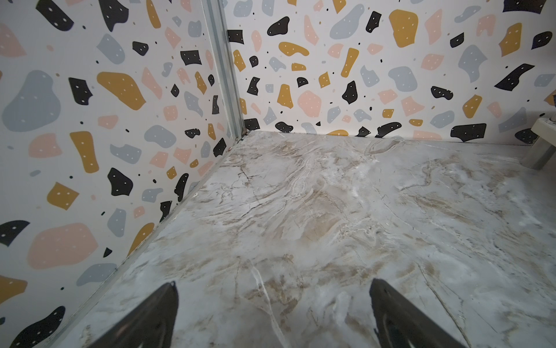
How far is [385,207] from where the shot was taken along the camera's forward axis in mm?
274

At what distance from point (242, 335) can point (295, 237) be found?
11.2 centimetres

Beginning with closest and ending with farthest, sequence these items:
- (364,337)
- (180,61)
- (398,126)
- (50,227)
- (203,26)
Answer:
(364,337), (50,227), (180,61), (203,26), (398,126)

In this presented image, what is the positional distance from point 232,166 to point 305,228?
206mm

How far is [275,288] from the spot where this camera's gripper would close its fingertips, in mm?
121

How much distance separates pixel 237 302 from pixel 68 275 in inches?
8.81

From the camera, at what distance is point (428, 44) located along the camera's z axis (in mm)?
354

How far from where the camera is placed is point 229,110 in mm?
514

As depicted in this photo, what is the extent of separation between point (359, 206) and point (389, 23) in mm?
323

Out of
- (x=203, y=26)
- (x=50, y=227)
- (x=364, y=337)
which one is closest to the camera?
(x=364, y=337)

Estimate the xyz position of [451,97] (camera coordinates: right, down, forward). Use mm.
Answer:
(350, -160, 385)

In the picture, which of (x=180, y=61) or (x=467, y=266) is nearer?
(x=467, y=266)

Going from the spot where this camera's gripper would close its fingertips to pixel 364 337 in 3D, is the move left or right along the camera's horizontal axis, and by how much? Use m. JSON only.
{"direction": "right", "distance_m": 0.077}

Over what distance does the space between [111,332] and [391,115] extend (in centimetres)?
52.1

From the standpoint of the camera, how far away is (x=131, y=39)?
28.5cm

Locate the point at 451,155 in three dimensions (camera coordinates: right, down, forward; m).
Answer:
(0.321, -0.049, 0.353)

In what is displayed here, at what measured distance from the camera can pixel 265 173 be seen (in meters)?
0.365

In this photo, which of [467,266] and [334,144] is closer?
[467,266]

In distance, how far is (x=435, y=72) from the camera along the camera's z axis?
372mm

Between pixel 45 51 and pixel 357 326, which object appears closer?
pixel 357 326

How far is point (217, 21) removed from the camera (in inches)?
16.02

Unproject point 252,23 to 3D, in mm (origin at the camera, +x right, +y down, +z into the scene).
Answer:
(-47, -316, 412)

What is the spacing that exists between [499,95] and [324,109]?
31.5 cm

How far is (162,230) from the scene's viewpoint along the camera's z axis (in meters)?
0.282

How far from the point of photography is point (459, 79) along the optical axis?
14.47 inches

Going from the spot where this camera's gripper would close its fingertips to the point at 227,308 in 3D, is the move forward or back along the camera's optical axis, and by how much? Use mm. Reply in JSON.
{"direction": "forward", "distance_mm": 100}

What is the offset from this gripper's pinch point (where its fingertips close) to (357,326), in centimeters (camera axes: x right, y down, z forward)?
(7.4, 6.6, 7.8)
